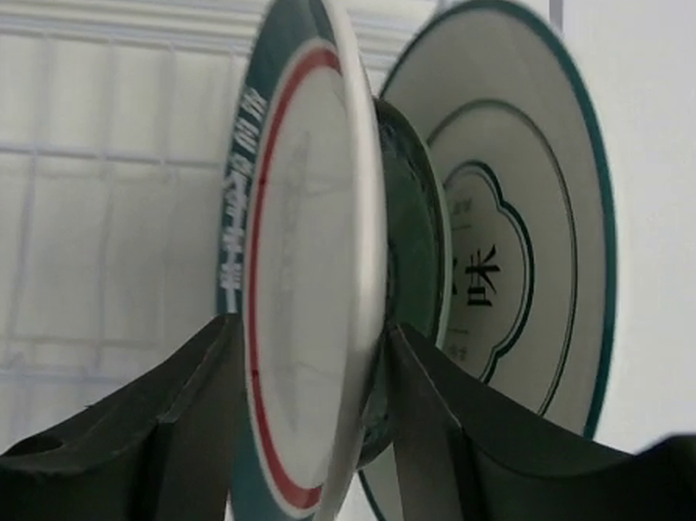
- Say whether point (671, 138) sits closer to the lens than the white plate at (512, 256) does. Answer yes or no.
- no
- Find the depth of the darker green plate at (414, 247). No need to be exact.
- The distance from the camera to the darker green plate at (414, 247) comes out to 21 cm.
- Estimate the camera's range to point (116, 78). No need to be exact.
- From where the picture was taken, point (116, 78) is about 32 cm away.
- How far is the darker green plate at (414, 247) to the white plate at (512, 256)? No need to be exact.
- Going straight from the darker green plate at (414, 247) to the white plate at (512, 256) covers 3 cm.
